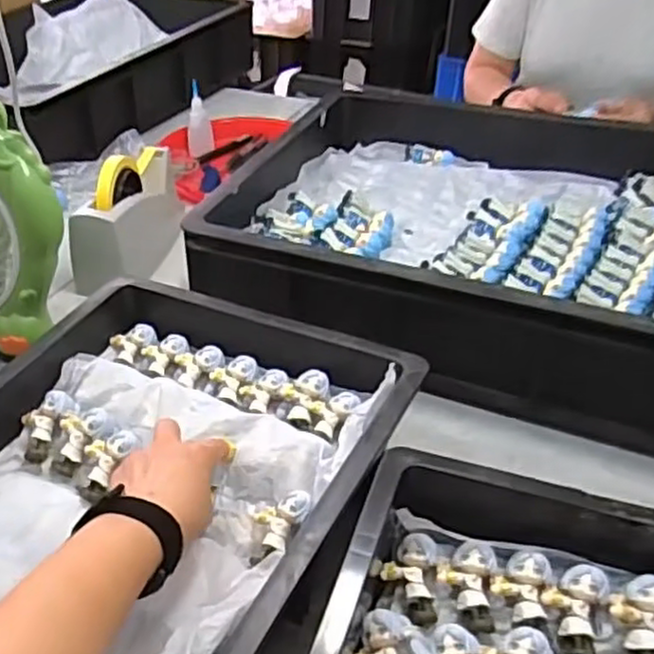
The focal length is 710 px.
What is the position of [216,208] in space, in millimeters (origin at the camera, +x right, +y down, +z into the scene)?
(-117, -119, 752)

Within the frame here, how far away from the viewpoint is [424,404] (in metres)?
0.706

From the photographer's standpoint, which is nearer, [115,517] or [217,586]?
[115,517]

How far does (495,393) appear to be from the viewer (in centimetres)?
70.0

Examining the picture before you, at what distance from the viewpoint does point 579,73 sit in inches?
50.51

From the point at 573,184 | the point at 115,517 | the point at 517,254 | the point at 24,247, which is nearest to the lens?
the point at 115,517

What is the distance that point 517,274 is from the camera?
2.380 ft

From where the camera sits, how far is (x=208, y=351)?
64.4 centimetres

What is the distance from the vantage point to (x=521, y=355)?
2.142ft

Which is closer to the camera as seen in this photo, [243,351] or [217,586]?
[217,586]

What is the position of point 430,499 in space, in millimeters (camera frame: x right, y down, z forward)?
(75, 129, 532)

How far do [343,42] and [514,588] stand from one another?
233.2cm

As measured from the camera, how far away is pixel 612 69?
1259mm

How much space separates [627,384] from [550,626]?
22.0cm

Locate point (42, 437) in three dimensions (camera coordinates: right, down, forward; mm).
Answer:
(-235, 90, 553)

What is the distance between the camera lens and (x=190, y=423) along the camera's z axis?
1.850 ft

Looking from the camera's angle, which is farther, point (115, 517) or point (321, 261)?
point (321, 261)

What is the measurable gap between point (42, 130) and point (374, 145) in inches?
18.02

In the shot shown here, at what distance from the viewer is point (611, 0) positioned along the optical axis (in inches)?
48.35

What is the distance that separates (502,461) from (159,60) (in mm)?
879

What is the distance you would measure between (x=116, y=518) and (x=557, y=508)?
314 millimetres

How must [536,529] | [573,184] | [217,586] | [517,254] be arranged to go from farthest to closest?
[573,184]
[517,254]
[536,529]
[217,586]

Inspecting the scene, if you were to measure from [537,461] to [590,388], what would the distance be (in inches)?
2.82
